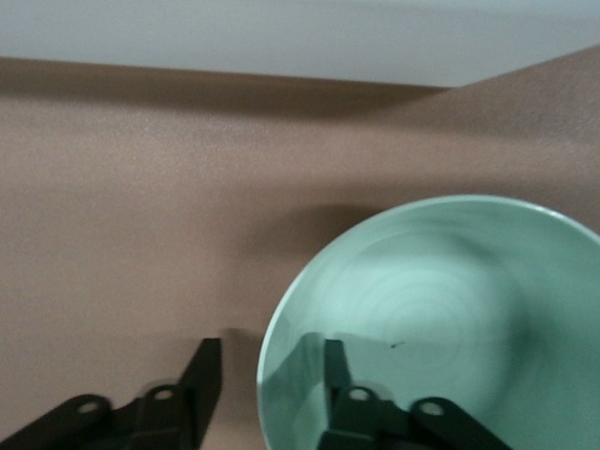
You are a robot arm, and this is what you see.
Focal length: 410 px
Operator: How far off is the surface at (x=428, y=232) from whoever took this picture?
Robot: 15.4 cm
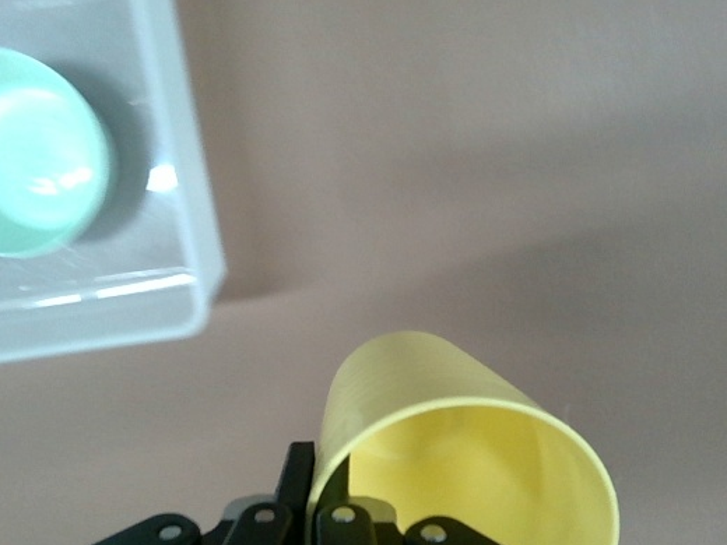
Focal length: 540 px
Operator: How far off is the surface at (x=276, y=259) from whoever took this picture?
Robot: 37.5 cm
